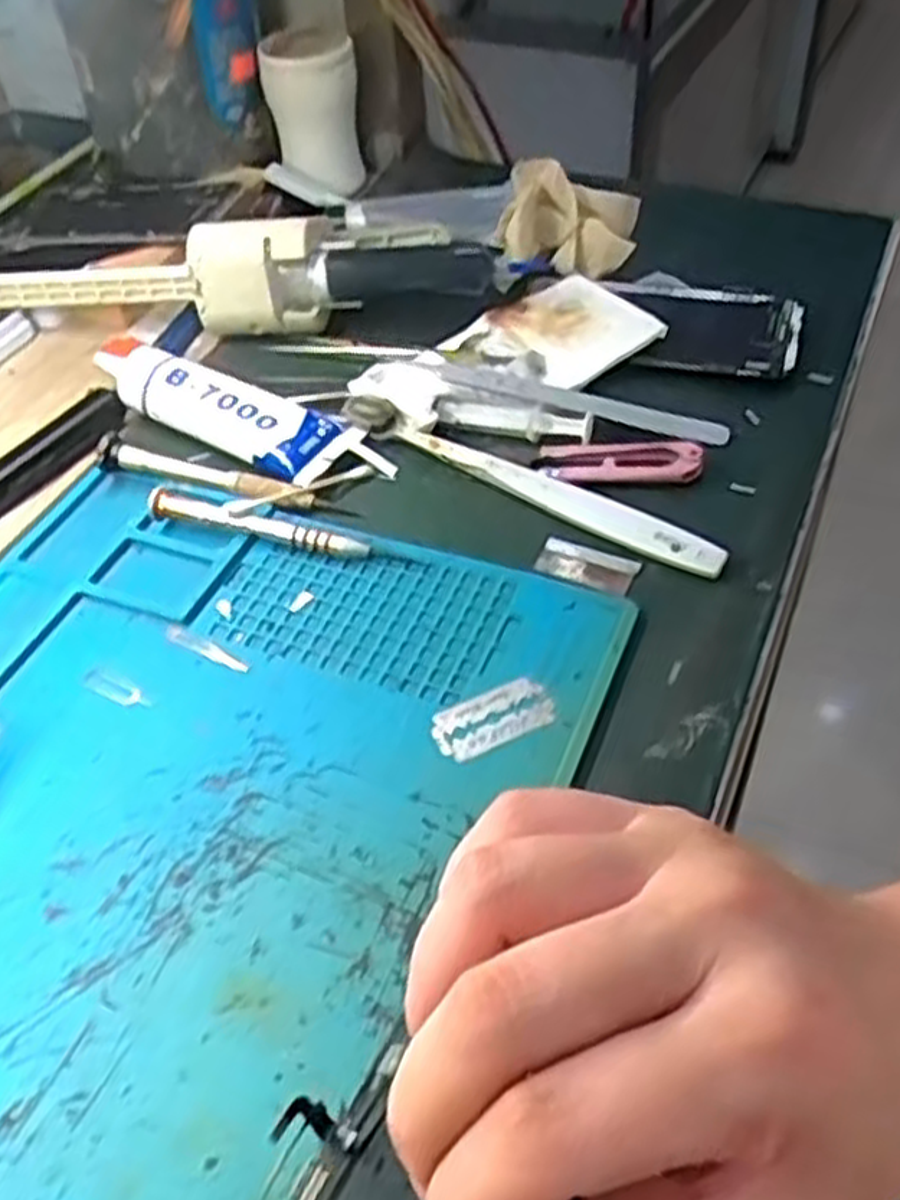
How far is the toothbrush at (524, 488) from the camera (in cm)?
43.4
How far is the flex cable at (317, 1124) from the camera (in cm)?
25.0
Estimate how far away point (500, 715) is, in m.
0.349
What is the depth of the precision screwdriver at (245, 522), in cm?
41.5
